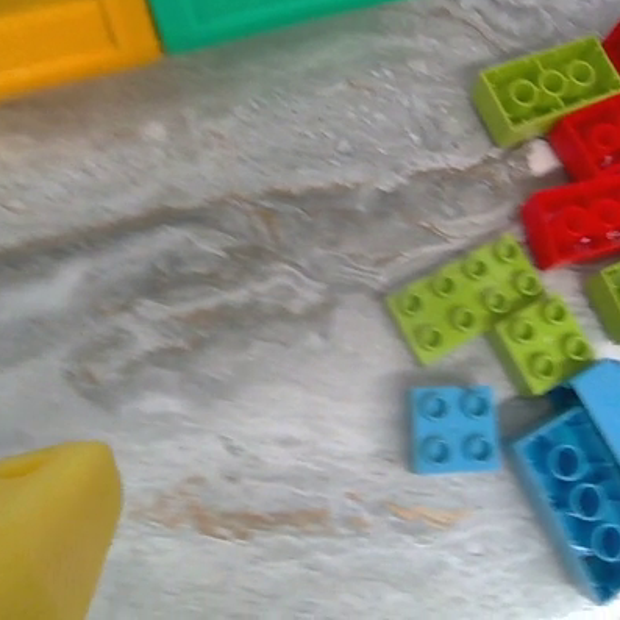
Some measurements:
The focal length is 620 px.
Operator: gripper to the blue brick at pixel (584, 503): go left or go right?
Robot: Right.
Operator: If I want the fingers aimed exactly at the lime green brick at pixel (522, 96), how do I shift them without going forward? Don't use digits.
Robot: Right five centimetres, up one centimetre.
Operator: Which vertical way does the arm shift, in its camera's picture, to aim straight at the blue brick at pixel (584, 503)?
Robot: Down.
Operator: Measured only along the gripper's pointing direction, how far away from the fingertips is the lime green brick at pixel (522, 96)? Don't use digits.
Robot: Twenty-two centimetres.
Operator: What forward advance puts the fingertips level with the blue brick at pixel (584, 503)? Don't use digits.
Robot: Ten centimetres.
